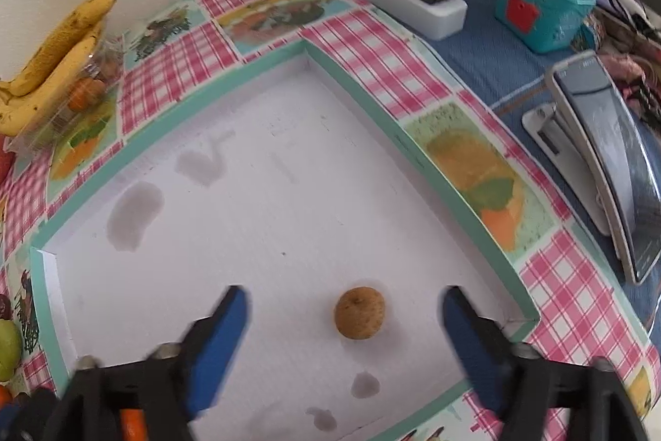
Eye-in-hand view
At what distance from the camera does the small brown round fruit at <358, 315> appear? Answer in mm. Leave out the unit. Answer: 135
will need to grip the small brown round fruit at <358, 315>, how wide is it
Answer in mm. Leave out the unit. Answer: 24
